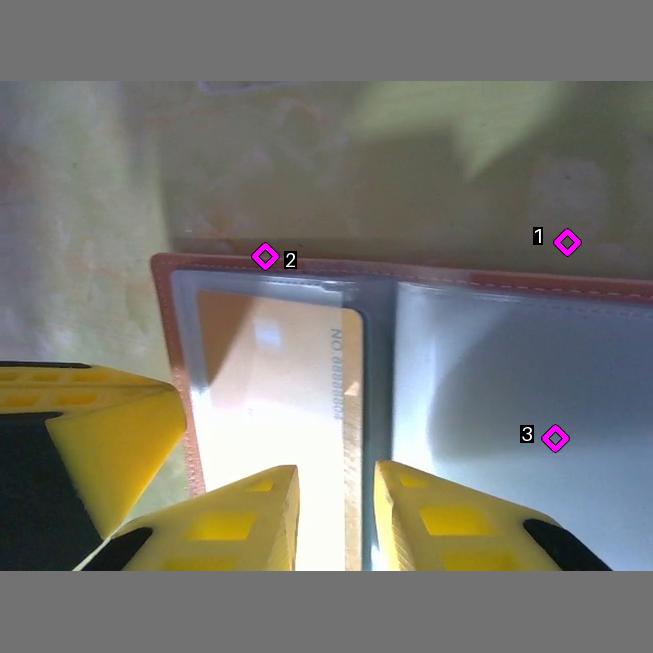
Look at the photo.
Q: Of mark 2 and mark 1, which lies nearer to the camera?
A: mark 1
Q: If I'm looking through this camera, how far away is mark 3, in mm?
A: roughly 83 millimeters
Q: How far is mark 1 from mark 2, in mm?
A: roughly 76 millimeters
